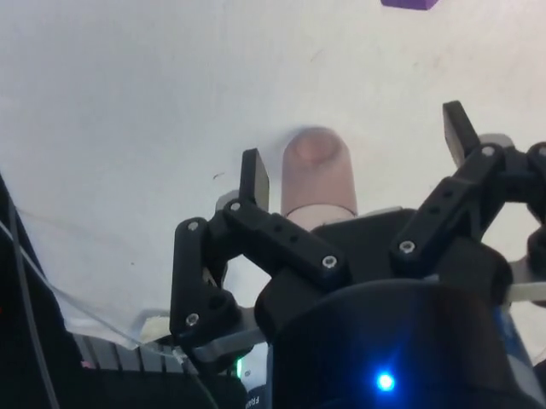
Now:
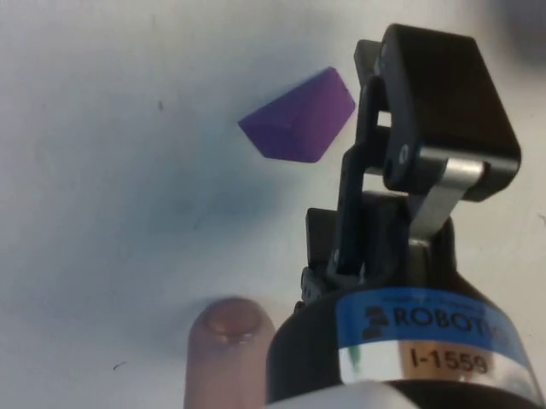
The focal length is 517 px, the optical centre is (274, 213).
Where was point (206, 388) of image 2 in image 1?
[305, 182]
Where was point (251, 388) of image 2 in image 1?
[338, 186]
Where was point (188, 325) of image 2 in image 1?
[281, 148]
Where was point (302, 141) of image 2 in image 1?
out of view
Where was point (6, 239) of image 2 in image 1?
[170, 50]
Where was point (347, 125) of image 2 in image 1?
out of view
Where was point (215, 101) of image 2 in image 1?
out of view
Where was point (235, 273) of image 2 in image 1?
[330, 106]
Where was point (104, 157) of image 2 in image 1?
out of view
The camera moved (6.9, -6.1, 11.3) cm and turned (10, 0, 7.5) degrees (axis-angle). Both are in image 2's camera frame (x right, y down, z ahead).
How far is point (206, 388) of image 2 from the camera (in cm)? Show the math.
In image 1: (305, 182)
Lens distortion: small
Corrected for the turn = (305, 182) rotated by (-10, 0, -7.5) degrees = (307, 268)
Parallax in y = 268 − 388 = -120 px
Pixels from centre = 268 − 213 = 55 px
Depth = (focal length × move down − pixels from centre × move ahead) ÷ parallax = (517 × (-6.1) − 55 × 11.3) ÷ (-120) = (-3153.7 − 621.5) ÷ (-120) = -3775.2 ÷ (-120) = 31.5 cm
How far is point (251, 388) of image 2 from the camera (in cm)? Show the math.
In image 1: (338, 186)
Lens distortion: small
Corrected for the turn = (338, 186) rotated by (-10, 0, -7.5) degrees = (340, 268)
Parallax in y = 268 − 388 = -120 px
Pixels from centre = 268 − 213 = 55 px
Depth = (focal length × move down − pixels from centre × move ahead) ÷ parallax = (517 × (-6.1) − 55 × 11.3) ÷ (-120) = (-3153.7 − 621.5) ÷ (-120) = -3775.2 ÷ (-120) = 31.5 cm
